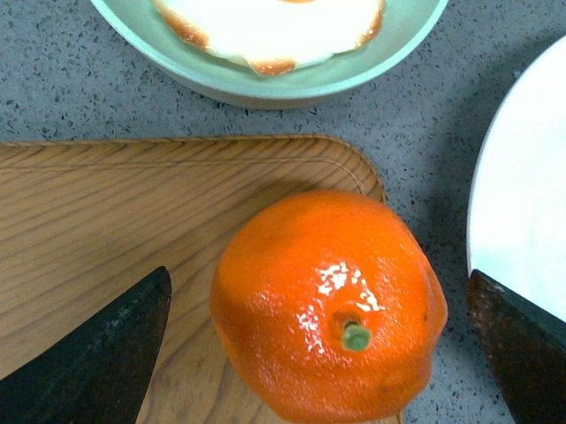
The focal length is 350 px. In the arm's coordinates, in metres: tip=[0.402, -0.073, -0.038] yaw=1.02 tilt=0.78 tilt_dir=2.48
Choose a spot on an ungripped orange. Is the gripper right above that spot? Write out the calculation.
Ungripped orange: pixel (327, 305)
Spot straight below the gripper: (318, 281)
Gap right in the image ≈ 0.000 m
Gap up in the image ≈ -0.007 m
Image right, in the arm's axes = (cos(yaw), sin(yaw)) = (cos(1.02), sin(1.02)) = (0.523, 0.852)
Image up, in the arm's axes = (-sin(yaw), cos(yaw)) = (-0.852, 0.523)
Move = gap right × image right + gap up × image up = 0.000 × (0.523, 0.852) + (-0.007) × (-0.852, 0.523) = (0.006, -0.004) m
Goal = tip + move = (0.402, -0.073) + (0.006, -0.004) = (0.408, -0.077) m
Length of the move = √(0.006² + (-0.004)²) = 0.007 m
Lined up (within 0.02 m)? 0.007 < 0.02, so yes
